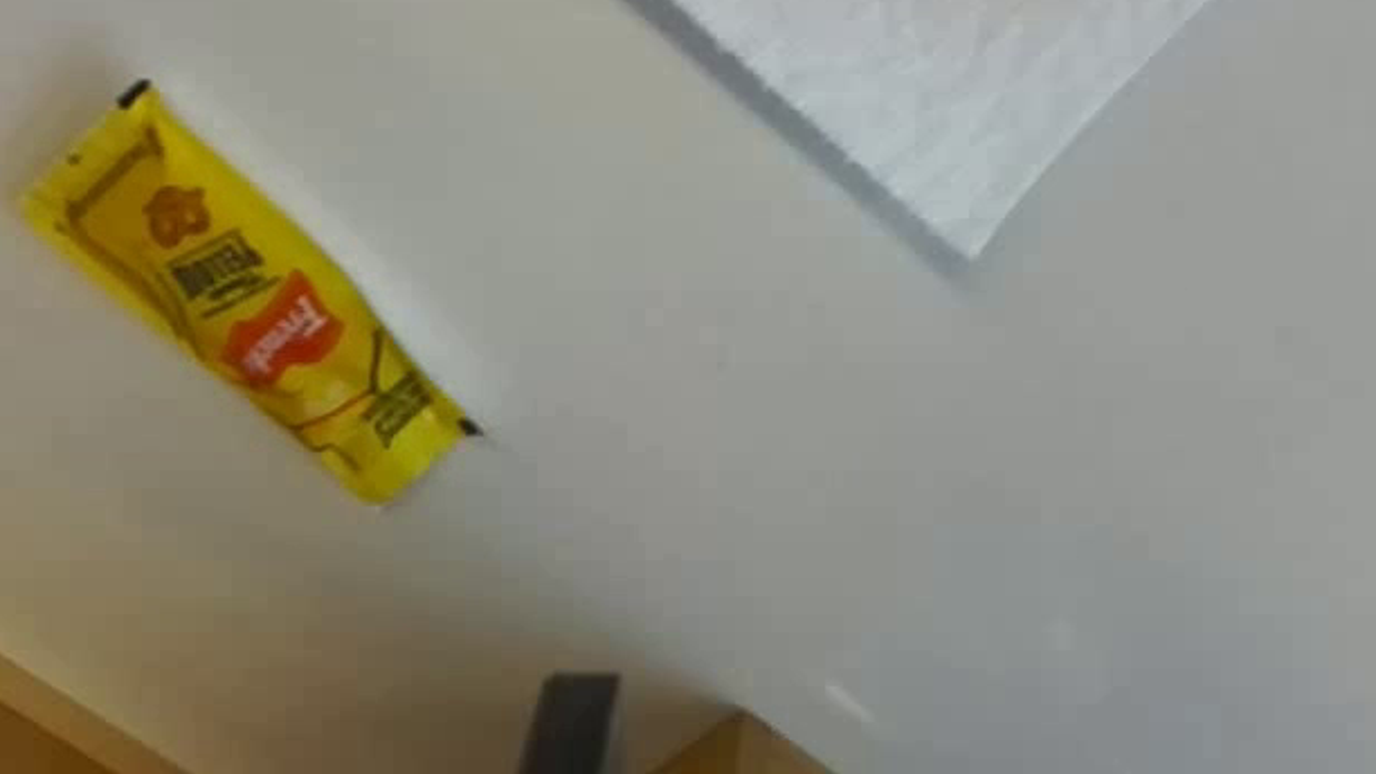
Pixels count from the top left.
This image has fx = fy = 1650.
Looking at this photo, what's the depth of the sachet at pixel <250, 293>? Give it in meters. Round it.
0.27 meters
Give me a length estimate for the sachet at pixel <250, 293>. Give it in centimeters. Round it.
8 centimeters
